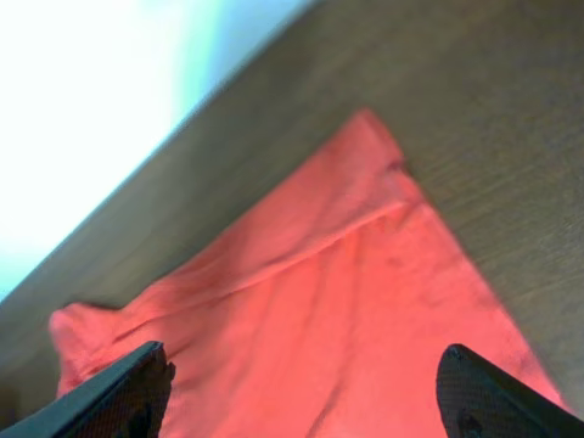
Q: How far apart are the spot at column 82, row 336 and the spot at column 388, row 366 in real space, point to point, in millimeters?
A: 519 mm
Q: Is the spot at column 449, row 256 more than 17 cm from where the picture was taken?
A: yes
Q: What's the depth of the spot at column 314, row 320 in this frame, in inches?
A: 15.4 in
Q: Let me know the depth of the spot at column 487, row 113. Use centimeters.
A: 31.1 cm
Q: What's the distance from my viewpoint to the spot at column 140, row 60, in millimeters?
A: 415 mm
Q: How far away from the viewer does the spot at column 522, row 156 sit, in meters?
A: 0.294 m
